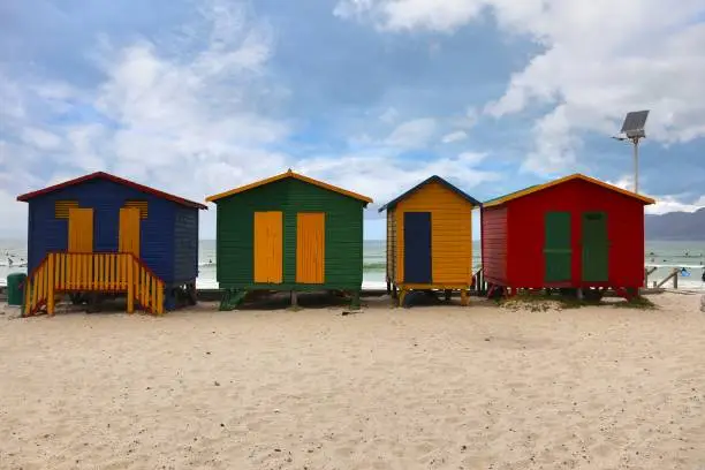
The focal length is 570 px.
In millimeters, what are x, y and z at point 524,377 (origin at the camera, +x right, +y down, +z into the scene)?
(2535, 2094, 8352)

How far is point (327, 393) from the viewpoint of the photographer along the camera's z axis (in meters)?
7.50

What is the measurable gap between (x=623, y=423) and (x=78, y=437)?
19.3ft

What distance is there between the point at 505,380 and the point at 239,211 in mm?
10726

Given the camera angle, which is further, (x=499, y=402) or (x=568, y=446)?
(x=499, y=402)

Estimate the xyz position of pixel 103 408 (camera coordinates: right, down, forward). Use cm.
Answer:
(-304, 211, 691)

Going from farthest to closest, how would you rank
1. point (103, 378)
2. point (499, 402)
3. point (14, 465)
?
point (103, 378)
point (499, 402)
point (14, 465)

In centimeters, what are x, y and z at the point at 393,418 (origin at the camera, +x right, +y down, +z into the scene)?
(47, 210, 648)

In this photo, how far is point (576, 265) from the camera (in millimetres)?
17297

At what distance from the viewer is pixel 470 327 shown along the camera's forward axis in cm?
1319

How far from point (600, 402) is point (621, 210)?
1195 cm

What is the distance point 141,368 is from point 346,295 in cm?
881

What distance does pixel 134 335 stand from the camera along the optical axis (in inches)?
484

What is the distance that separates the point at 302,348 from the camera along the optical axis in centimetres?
1066

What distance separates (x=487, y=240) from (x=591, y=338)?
873 centimetres

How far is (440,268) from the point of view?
17000mm

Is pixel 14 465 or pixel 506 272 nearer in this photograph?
pixel 14 465

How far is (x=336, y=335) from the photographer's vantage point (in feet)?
39.8

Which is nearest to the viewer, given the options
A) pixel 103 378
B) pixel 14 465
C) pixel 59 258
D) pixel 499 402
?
pixel 14 465

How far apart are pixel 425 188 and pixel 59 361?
35.7 feet

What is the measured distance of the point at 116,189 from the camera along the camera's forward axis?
55.3 ft

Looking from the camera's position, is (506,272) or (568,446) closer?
(568,446)

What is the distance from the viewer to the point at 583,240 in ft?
56.7
